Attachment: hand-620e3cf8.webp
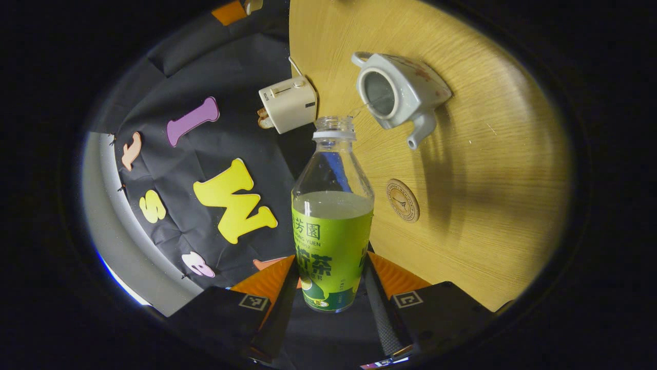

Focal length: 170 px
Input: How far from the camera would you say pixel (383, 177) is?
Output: 33.5 cm
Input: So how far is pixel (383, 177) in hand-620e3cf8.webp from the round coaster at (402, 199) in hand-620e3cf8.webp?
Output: 6.8 cm
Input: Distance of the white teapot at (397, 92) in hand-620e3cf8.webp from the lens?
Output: 9.7 cm
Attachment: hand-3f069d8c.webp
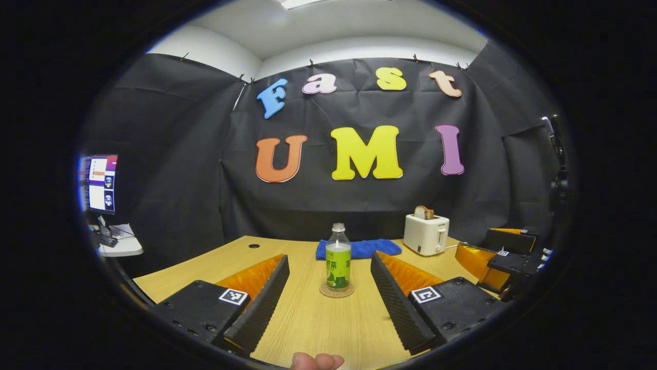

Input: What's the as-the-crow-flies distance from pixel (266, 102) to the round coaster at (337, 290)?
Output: 117.3 cm
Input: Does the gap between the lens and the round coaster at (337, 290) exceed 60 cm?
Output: no
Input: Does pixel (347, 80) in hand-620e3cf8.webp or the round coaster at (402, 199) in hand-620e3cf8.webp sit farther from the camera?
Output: the round coaster at (402, 199) in hand-620e3cf8.webp
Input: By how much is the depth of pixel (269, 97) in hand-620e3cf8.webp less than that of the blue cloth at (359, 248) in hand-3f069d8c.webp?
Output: 23.5 cm
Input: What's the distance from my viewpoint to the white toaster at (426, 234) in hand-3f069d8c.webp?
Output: 46.1 cm
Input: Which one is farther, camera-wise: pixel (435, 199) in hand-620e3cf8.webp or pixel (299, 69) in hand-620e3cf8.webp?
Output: pixel (299, 69) in hand-620e3cf8.webp
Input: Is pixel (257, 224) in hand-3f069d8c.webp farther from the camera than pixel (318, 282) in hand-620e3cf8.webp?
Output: yes
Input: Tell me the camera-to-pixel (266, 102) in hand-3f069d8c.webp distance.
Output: 90.1 cm
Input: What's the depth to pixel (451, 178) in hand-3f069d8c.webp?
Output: 65.3 cm
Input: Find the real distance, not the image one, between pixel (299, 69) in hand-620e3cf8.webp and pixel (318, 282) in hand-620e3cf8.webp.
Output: 59.8 cm
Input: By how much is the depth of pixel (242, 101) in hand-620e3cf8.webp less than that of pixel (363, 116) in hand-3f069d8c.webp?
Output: 22.9 cm
